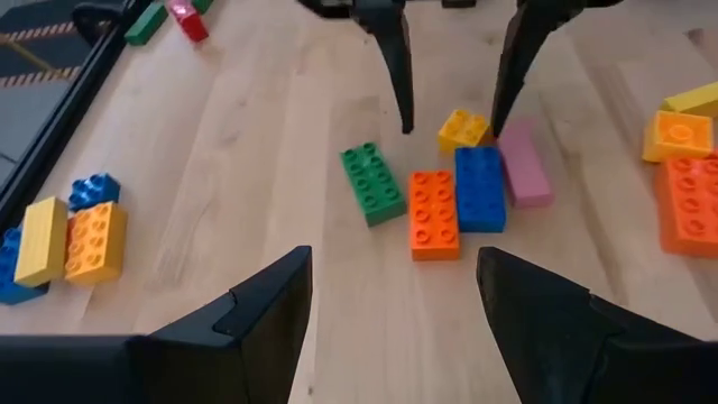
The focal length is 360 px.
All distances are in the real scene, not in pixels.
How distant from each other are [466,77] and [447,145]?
0.095 meters

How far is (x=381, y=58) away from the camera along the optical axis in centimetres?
38.3

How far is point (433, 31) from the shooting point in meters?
0.393

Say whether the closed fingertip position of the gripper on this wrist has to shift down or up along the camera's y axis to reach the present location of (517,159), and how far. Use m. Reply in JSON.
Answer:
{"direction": "up", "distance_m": 0.053}

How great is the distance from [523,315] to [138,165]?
0.385 metres

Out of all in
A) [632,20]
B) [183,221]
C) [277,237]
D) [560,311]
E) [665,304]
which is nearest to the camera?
[560,311]

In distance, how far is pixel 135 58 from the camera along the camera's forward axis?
1.540 feet

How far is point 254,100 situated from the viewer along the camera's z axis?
38.2cm

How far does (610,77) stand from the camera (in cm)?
31.6

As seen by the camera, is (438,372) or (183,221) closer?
(438,372)

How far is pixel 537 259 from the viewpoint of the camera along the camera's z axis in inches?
9.54

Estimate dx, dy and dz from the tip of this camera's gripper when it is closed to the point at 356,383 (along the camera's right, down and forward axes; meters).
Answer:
(-0.014, 0.089, 0.111)

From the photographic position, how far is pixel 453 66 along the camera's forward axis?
0.358 meters

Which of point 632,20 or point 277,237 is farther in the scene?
point 632,20

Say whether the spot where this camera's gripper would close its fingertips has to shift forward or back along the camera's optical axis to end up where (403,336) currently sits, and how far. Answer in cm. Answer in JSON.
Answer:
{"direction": "forward", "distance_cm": 12.1}

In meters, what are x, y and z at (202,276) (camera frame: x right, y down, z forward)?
(-0.123, 0.055, 0.279)

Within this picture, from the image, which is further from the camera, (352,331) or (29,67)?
(29,67)

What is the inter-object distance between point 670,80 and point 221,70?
0.444 metres

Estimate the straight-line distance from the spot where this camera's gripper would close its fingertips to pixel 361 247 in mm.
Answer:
161

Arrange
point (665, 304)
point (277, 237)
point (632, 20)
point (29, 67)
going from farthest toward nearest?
1. point (29, 67)
2. point (632, 20)
3. point (277, 237)
4. point (665, 304)

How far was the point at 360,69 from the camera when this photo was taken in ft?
1.246

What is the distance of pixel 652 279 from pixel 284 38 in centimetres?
42.5

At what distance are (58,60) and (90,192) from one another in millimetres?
2675

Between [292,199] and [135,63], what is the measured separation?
33.5 cm

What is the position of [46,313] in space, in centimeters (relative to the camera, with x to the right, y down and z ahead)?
(-25.0, 8.6, 28.5)

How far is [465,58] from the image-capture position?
14.22 inches

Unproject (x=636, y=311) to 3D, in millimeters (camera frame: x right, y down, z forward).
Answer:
(165, 63, 215)
